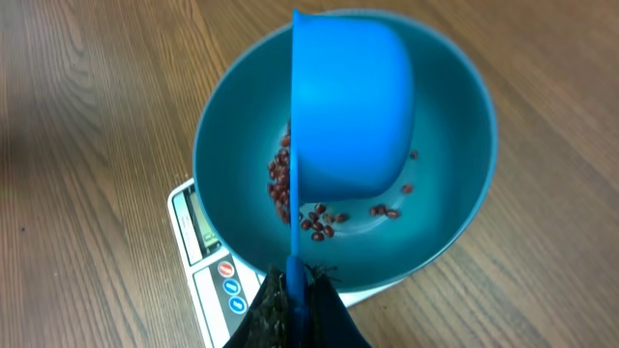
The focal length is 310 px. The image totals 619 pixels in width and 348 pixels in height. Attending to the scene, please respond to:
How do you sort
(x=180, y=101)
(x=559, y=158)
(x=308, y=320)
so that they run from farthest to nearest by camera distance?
(x=180, y=101), (x=559, y=158), (x=308, y=320)

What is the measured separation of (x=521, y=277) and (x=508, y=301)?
19mm

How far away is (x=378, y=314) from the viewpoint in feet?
0.76

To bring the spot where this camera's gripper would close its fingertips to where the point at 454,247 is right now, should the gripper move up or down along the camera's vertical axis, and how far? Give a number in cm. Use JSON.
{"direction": "down", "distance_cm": 2.2}

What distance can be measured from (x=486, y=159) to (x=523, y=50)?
0.614 ft

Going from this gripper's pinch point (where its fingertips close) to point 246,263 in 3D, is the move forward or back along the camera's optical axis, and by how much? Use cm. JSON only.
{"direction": "forward", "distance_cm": 6.7}

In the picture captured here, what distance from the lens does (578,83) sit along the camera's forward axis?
252 mm

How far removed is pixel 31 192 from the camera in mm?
351

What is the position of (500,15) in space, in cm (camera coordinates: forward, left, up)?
(28.8, -18.0, 14.5)

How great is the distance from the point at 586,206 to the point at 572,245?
0.03 m

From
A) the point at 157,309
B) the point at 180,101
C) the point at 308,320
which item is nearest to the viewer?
the point at 308,320

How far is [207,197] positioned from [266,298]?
12.6 centimetres

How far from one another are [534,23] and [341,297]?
29.0 cm

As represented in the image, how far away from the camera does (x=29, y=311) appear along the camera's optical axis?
0.993 feet

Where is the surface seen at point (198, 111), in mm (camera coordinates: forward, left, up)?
(332, 114, 65)

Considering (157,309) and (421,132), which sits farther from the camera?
(157,309)

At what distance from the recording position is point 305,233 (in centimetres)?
22.4

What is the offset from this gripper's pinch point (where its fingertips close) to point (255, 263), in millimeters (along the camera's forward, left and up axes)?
(72, 27, -13)

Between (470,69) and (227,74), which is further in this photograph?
(227,74)

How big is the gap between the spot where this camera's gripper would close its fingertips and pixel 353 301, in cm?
14.1

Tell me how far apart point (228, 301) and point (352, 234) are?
11.1 cm

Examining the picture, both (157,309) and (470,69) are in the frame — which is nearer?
(470,69)

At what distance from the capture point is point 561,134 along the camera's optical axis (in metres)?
0.24

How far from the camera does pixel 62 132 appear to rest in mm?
370

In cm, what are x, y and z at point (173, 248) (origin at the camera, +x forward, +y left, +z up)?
(28.8, 12.2, -7.0)

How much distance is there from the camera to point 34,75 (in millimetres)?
418

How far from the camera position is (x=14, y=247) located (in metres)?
0.33
